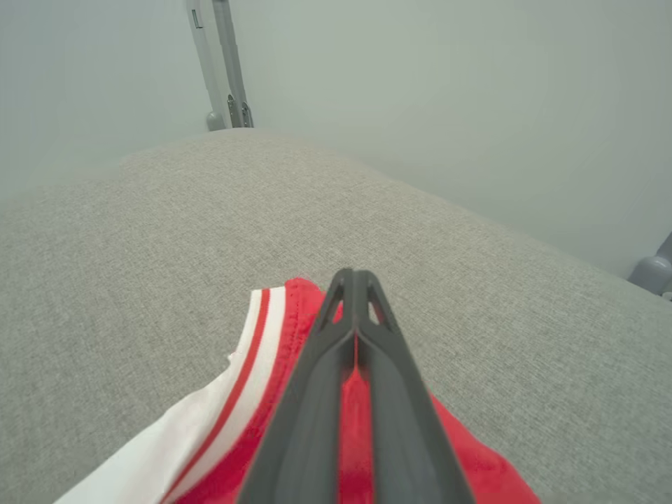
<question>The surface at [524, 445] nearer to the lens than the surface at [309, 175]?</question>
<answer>Yep</answer>
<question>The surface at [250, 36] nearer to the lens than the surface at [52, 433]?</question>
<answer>Nope</answer>
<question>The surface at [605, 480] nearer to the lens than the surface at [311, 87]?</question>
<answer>Yep</answer>
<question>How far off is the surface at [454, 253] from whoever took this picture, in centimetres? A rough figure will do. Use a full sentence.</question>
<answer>Along the camera's viewing axis, the surface at [454, 253] is 25 centimetres out.</answer>
